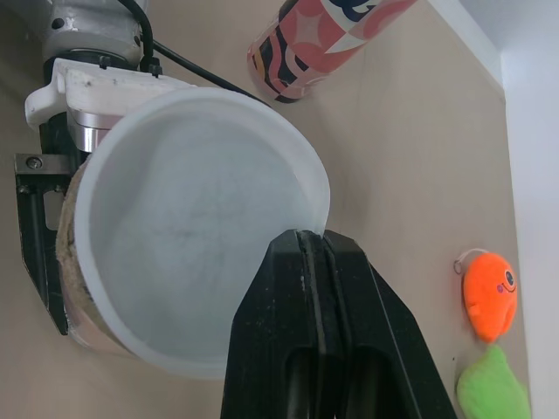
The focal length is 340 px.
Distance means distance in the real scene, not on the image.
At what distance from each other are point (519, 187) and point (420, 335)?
2.062ft

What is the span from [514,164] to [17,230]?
2.249 feet

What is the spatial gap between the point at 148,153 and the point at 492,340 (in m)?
0.439

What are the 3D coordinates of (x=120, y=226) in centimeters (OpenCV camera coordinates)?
(-4.0, 0.4, 8.5)

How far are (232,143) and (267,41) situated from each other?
0.209 meters

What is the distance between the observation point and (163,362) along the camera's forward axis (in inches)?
3.02

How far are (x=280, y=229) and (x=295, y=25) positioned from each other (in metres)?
0.198

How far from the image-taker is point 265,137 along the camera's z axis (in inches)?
3.86

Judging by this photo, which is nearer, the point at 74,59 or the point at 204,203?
the point at 204,203

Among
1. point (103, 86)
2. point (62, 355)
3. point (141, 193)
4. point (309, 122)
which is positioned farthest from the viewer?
point (309, 122)

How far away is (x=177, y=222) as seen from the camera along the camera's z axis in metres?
0.096

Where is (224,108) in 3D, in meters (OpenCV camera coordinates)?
(-0.014, -0.026, 0.088)

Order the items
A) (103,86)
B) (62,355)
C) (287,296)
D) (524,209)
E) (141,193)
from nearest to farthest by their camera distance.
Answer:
(287,296), (141,193), (103,86), (62,355), (524,209)

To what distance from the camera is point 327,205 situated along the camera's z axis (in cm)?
10.4

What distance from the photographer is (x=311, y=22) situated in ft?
0.777

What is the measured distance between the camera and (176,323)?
0.089m

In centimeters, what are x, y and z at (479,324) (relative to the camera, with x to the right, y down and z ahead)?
(22.5, 13.0, 38.6)

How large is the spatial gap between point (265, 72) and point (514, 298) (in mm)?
366

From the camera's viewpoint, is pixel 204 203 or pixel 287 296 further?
pixel 204 203

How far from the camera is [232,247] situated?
10.2 centimetres

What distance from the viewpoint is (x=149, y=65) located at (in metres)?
0.192

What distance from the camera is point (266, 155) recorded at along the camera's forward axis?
102 millimetres

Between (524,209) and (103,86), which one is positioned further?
(524,209)
